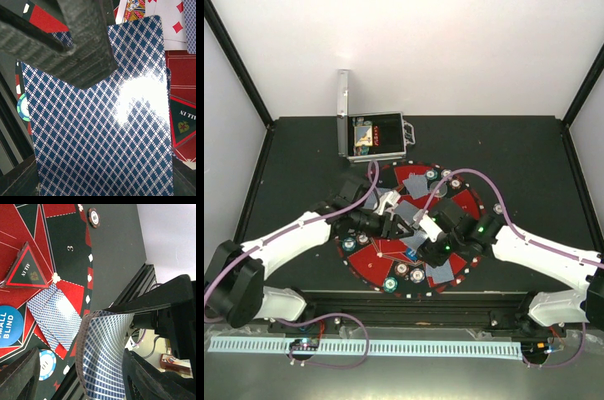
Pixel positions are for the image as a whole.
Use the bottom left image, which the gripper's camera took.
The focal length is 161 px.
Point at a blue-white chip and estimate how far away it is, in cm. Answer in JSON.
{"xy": [46, 364], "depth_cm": 22.0}
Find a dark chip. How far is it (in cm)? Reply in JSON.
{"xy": [93, 216], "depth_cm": 32.8}
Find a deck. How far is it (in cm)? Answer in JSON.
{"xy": [107, 354], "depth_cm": 10.9}
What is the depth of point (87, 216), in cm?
31.8
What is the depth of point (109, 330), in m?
0.111
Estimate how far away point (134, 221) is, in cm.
50.3
